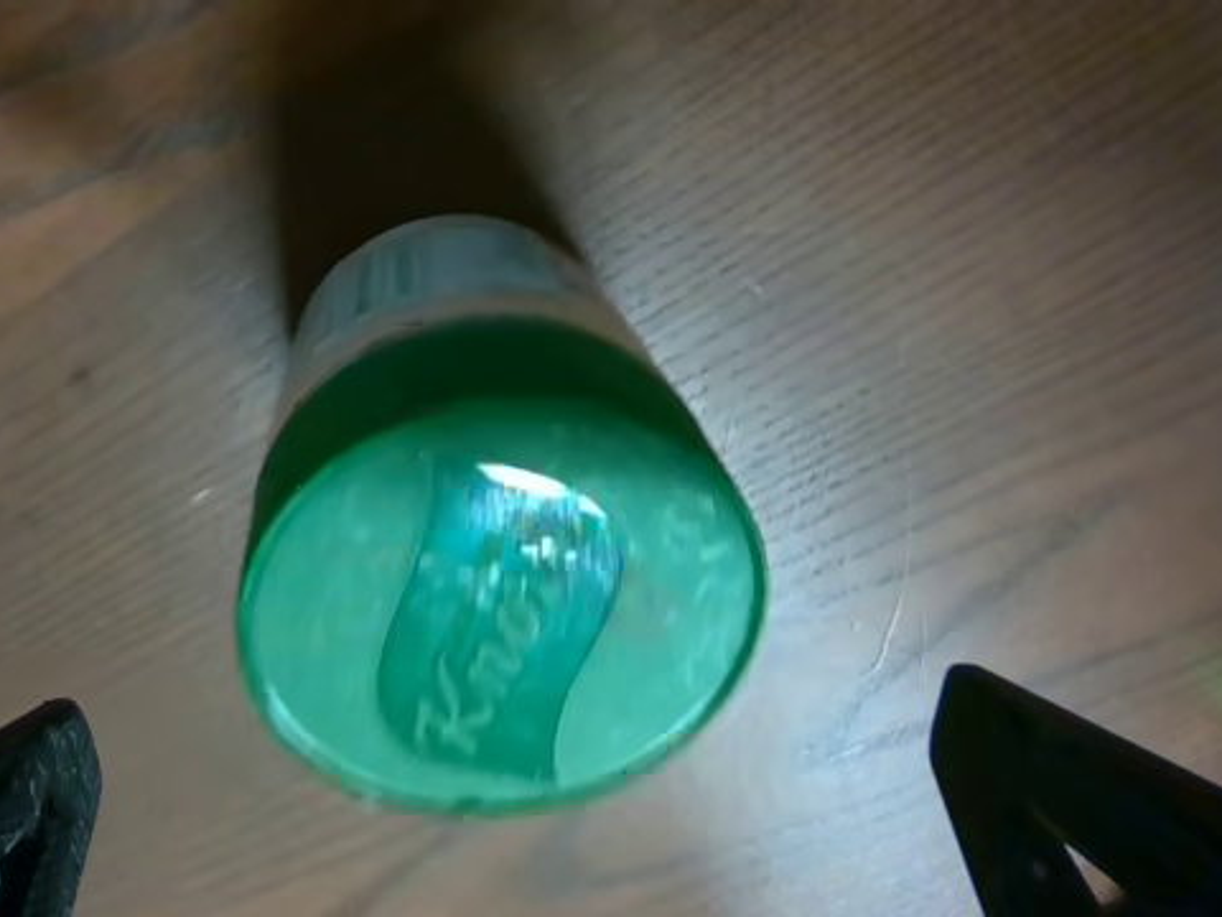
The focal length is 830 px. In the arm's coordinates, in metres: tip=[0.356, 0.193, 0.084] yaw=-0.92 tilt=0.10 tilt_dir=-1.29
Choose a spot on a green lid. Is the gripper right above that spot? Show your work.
Green lid: at (502, 587)
Where the gripper would land: (487, 693)
Offset right in the picture ≈ 0.002 m
Offset up in the picture ≈ 0.015 m
Picture right, in the arm's axes = (cos(yaw), sin(yaw)) = (cos(-0.92), sin(-0.92)) = (0.606, -0.796)
Picture up, in the arm's axes = (-sin(yaw), cos(yaw)) = (0.796, 0.606)
Move = offset right × picture right + offset up × picture up = 0.002 × (0.606, -0.796) + 0.015 × (0.796, 0.606) = (0.013, 0.007) m
Target = tip + move = (0.356, 0.193) + (0.013, 0.007) = (0.369, 0.200) m
Length of the move = √(0.013² + 0.007²) = 0.015 m
Lined up (within 0.02 m)? 0.015 < 0.02, so yes
